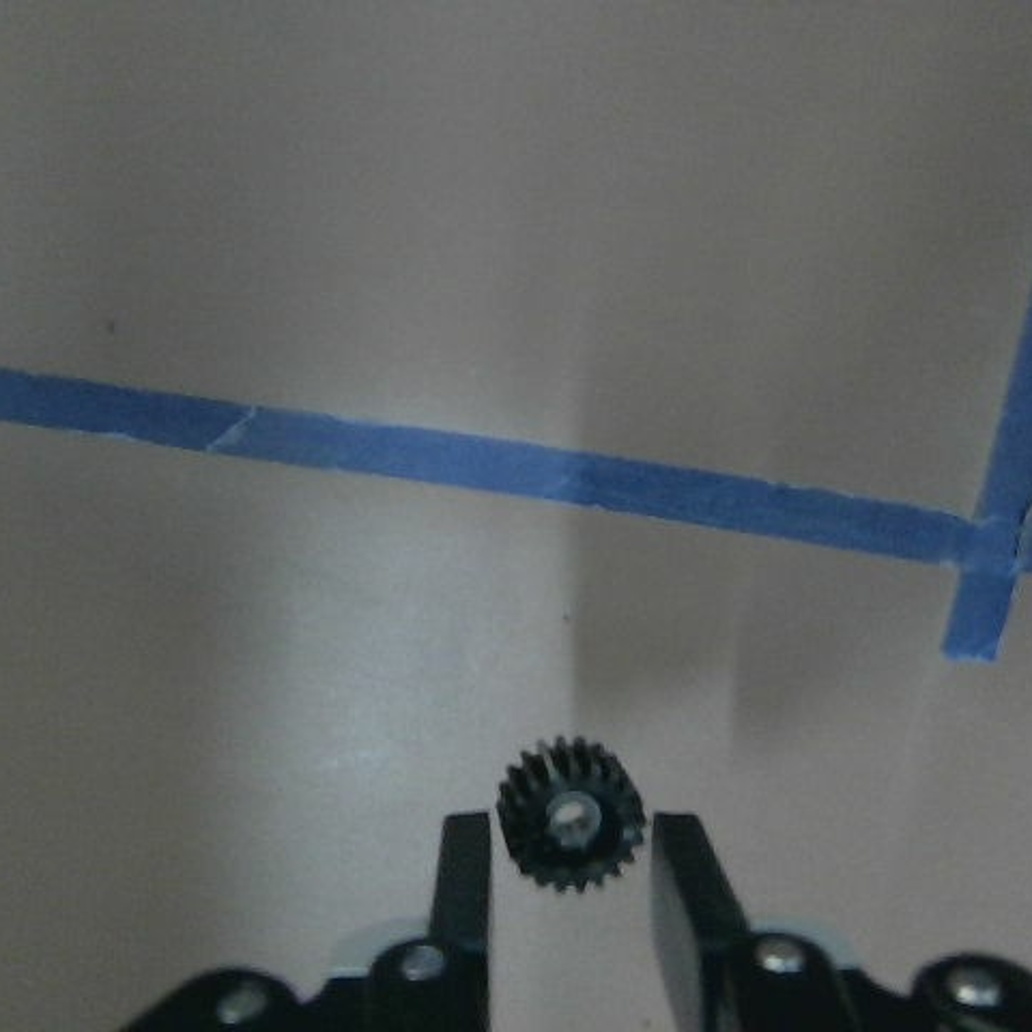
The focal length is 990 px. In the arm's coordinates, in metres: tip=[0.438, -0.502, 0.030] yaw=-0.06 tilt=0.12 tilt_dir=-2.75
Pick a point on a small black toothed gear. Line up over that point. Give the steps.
Small black toothed gear: pixel (570, 811)
Spot straight below the gripper: (572, 882)
Gap right in the image ≈ 0.000 m
Gap up in the image ≈ 0.011 m
Image right, in the arm's axes = (cos(yaw), sin(yaw)) = (cos(-0.06), sin(-0.06)) = (0.998, -0.060)
Image up, in the arm's axes = (-sin(yaw), cos(yaw)) = (0.060, 0.998)
Move = gap right · image right + gap up · image up = 0.000 · (0.998, -0.060) + 0.011 · (0.060, 0.998) = (0.001, 0.011) m
New position = tip + move = (0.438, -0.502) + (0.001, 0.011) = (0.439, -0.491) m
Length of the move = √(0.001² + 0.011²) = 0.011 m
Lined up to begin with (within 0.02 m)? 0.011 < 0.02, so yes
